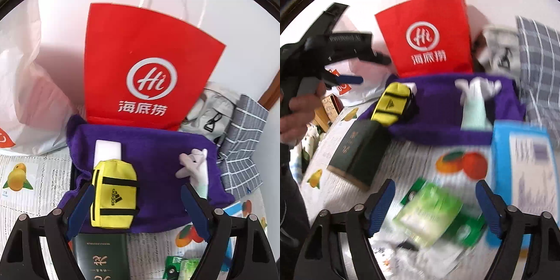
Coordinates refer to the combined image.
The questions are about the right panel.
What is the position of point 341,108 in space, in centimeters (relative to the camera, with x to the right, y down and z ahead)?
(-52.8, -21.1, 75.9)

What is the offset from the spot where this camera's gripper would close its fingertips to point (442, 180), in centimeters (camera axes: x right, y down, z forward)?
(1.7, 1.9, 6.7)

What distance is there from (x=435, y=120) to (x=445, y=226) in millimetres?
202

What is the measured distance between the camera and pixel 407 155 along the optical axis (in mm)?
241

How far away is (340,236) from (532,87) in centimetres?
50.5

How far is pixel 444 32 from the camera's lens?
0.240m

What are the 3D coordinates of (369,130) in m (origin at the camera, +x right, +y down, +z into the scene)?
(-0.090, -0.018, 0.223)

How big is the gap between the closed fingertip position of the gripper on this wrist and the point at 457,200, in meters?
0.044

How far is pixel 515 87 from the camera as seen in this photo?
22.3 cm

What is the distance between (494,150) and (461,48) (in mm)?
269

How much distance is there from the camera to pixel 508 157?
125 millimetres

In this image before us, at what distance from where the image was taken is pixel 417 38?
10.67 inches

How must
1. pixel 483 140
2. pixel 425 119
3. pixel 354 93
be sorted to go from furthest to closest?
1. pixel 354 93
2. pixel 425 119
3. pixel 483 140

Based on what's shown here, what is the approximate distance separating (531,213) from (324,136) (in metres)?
0.579

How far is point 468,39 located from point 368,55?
252 mm

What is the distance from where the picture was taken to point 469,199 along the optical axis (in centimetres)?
16.4

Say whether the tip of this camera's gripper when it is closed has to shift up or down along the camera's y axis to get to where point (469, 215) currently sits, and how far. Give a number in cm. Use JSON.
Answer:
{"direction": "down", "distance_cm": 5.6}

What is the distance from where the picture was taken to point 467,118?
21.8 cm

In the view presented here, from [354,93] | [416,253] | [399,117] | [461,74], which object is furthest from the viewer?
[354,93]

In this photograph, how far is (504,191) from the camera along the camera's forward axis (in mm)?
106

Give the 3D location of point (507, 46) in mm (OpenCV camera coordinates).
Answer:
(202, -238, 211)

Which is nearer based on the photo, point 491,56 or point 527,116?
point 527,116

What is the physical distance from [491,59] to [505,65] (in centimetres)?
4.4

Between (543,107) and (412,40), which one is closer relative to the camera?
(543,107)

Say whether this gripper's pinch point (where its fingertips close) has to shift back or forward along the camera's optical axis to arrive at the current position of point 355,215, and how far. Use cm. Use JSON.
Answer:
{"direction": "back", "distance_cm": 6.1}

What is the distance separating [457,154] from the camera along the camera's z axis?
8.39 inches

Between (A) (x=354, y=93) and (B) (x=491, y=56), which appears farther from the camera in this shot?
(A) (x=354, y=93)
